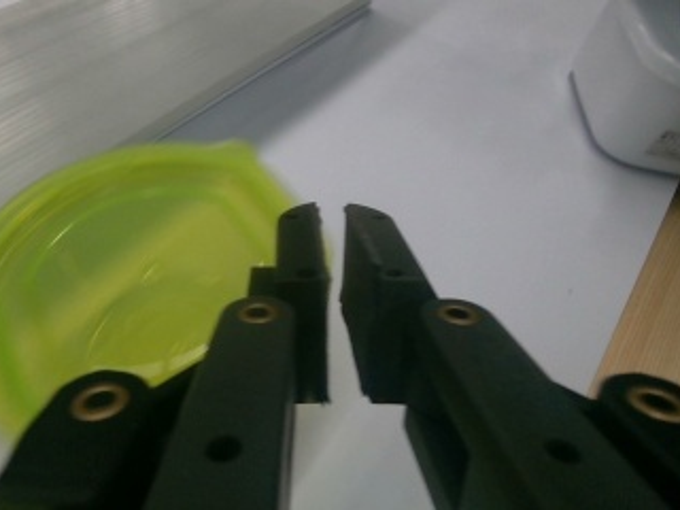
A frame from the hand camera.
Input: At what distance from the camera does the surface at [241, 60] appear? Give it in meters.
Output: approximately 0.279 m
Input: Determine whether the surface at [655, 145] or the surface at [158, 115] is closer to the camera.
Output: the surface at [158, 115]
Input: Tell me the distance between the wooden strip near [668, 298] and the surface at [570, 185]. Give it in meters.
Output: approximately 0.078 m
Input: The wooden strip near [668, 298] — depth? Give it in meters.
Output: approximately 0.262 m
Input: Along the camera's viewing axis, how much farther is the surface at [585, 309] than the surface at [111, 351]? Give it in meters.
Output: approximately 0.075 m
